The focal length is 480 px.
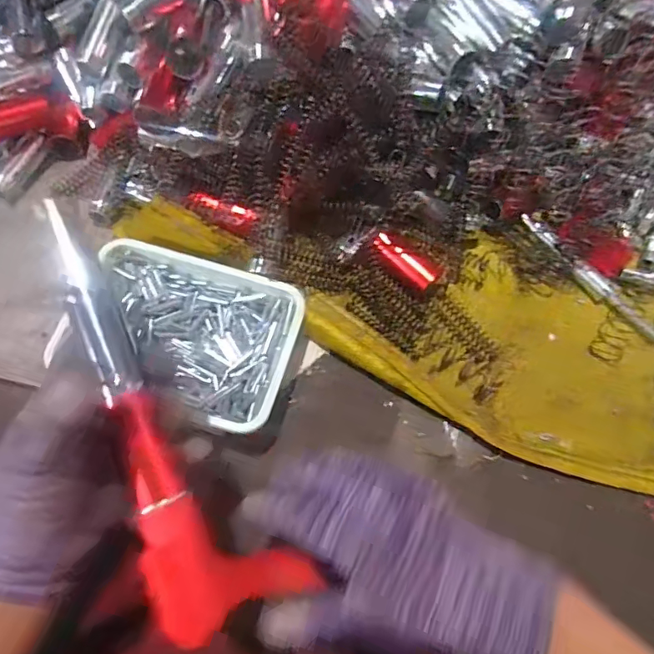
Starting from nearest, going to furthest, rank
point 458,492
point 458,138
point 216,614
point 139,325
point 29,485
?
point 29,485
point 216,614
point 458,492
point 139,325
point 458,138

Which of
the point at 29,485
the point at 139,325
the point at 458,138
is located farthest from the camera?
the point at 458,138

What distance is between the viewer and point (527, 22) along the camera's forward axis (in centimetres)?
40.1

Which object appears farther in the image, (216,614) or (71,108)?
(71,108)

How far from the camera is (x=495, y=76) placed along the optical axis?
0.402 meters

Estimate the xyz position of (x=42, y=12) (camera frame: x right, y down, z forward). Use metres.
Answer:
(-0.246, -0.269, 0.406)

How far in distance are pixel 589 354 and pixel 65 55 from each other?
53.3 cm

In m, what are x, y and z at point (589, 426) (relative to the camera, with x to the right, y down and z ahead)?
(0.208, 0.082, 0.406)

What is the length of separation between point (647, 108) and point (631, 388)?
234 mm

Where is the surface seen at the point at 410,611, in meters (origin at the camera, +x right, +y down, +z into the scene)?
(0.037, 0.130, 0.218)

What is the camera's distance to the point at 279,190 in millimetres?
398

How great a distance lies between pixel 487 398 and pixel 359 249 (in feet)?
0.543

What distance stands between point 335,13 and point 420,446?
342mm

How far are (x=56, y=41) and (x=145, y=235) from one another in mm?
206

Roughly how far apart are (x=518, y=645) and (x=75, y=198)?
464mm

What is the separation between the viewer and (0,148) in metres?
0.424

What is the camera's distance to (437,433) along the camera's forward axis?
394 millimetres

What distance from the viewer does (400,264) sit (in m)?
0.428

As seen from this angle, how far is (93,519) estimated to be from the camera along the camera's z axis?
24.0 centimetres

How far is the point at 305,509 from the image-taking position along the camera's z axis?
235 millimetres

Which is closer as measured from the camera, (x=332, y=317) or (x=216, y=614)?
(x=216, y=614)

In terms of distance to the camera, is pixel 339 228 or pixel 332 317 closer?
pixel 332 317

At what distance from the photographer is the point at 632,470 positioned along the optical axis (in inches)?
15.57
